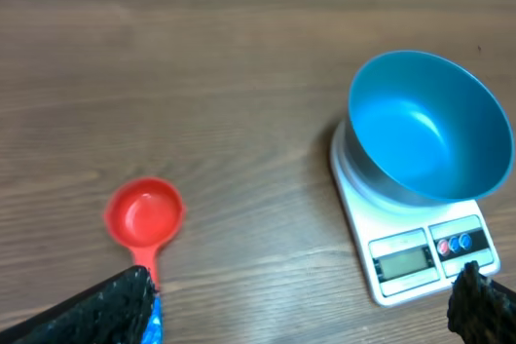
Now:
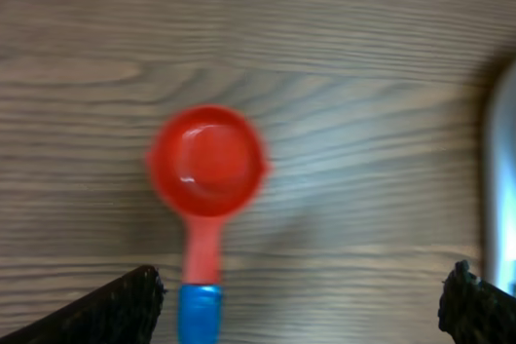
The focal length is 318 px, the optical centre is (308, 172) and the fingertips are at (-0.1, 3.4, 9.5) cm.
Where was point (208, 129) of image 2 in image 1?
[145, 196]
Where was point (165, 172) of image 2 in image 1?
[117, 225]
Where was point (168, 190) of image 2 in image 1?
[119, 235]
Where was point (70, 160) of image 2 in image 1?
[51, 236]
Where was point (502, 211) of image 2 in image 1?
[352, 212]
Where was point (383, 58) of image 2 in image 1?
[256, 140]
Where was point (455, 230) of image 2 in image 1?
[330, 235]
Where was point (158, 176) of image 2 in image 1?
[112, 228]
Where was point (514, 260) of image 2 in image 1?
[368, 242]
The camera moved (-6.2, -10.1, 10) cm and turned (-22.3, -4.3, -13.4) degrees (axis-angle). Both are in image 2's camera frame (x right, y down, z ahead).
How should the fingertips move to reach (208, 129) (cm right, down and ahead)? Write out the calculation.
In image 1: (145, 196)
Lens distortion: small
Without the rotation = (145, 196) rotated by (22.3, 4.3, 13.4) degrees = (178, 33)
Parallax in y = 33 - 129 = -96 px
Pixels from centre = 33 - 172 = -139 px
Depth = (focal length × move down - pixels from centre × move ahead) / parallax = (318 × (-10.1) - (-139) × 10) / (-96) = (-3211.8 - (-1390)) / (-96) = -1821.8 / (-96) = 19.0 cm
Right of the camera = (x - centre x) × depth / focal length = (208 - 308) × 19.0 / 318 = -6.0 cm
Down from the camera = (y - centre y) × depth / focal length = (129 - 172) × 19.0 / 318 = -2.6 cm
From the fingertips = (right, down, depth) - fingertips = (-6.0, -2.6, 19.0) - (-0.1, 3.4, 9.5) = (-5.9, -6.0, 9.5) cm
Would the fingertips close on that exact spot? no
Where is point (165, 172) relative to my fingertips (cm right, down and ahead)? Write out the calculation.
In image 1: (117, 225)
Lens distortion: small
Without the rotation = (117, 225) rotated by (22.3, 4.3, 13.4) degrees = (149, 57)
Parallax in y = 57 - 172 = -115 px
Pixels from centre = 57 - 172 = -115 px
Depth = (focal length × move down - pixels from centre × move ahead) / parallax = (318 × (-10.1) - (-115) × 10) / (-115) = (-3211.8 - (-1150)) / (-115) = -2061.8 / (-115) = 17.9 cm
Right of the camera = (x - centre x) × depth / focal length = (165 - 308) × 17.9 / 318 = -8.0 cm
Down from the camera = (y - centre y) × depth / focal length = (172 - 172) × 17.9 / 318 = 0.0 cm
From the fingertips = (right, down, depth) - fingertips = (-8.0, 0.0, 17.9) - (-0.1, 3.4, 9.5) = (-7.9, -3.4, 8.4) cm
Would the fingertips close on that exact spot? no
